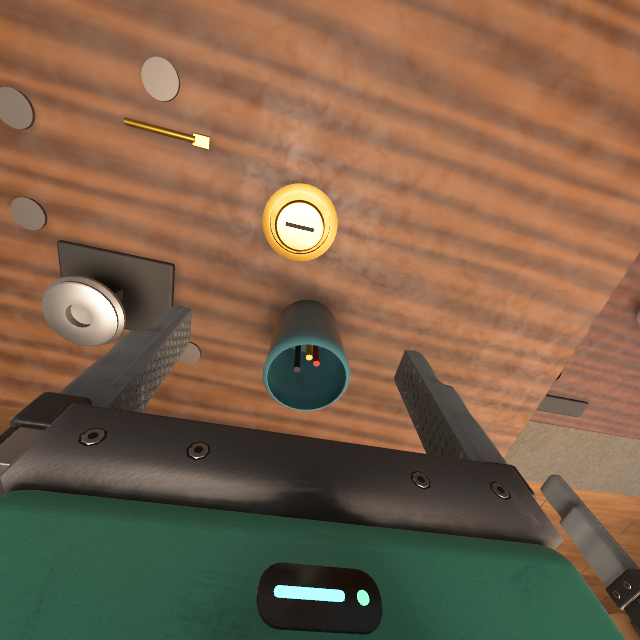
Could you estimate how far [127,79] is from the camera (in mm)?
417

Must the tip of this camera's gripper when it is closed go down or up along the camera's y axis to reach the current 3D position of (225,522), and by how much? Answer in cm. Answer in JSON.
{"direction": "down", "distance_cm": 2.1}

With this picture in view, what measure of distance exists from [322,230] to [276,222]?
0.230 feet

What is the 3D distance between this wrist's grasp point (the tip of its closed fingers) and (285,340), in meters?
0.260

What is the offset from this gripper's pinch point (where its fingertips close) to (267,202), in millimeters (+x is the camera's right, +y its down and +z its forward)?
(-71, -196, 317)

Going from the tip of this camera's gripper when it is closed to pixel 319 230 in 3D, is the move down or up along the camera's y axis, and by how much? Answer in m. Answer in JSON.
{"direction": "up", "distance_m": 0.150}

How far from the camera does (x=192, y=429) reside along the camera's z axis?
2.76 inches

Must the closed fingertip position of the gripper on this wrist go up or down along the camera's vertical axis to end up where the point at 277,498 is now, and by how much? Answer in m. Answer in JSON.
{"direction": "down", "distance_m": 0.021}

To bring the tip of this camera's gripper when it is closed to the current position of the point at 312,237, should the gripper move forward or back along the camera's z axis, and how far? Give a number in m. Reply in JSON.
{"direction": "forward", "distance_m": 0.313}

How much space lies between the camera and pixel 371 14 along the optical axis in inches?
15.73

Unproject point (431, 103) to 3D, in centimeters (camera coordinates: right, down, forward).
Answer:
(15.9, -30.8, 44.2)

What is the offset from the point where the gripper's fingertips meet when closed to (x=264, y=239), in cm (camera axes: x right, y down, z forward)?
(-8.1, -14.6, 34.9)

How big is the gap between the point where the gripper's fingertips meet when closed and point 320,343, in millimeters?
249

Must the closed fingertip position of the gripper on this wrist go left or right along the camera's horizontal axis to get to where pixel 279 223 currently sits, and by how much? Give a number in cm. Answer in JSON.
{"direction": "left", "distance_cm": 5.0}

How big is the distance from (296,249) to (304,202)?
0.229 feet

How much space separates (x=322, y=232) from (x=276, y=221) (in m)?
0.071

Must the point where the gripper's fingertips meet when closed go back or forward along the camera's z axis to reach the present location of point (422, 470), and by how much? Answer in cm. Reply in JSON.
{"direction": "back", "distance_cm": 8.9}

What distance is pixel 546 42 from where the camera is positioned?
41.9cm

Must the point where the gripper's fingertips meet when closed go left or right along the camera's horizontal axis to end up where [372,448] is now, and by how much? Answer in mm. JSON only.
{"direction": "right", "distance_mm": 24}

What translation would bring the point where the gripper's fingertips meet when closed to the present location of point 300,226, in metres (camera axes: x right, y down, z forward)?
(-0.019, -0.154, 0.303)
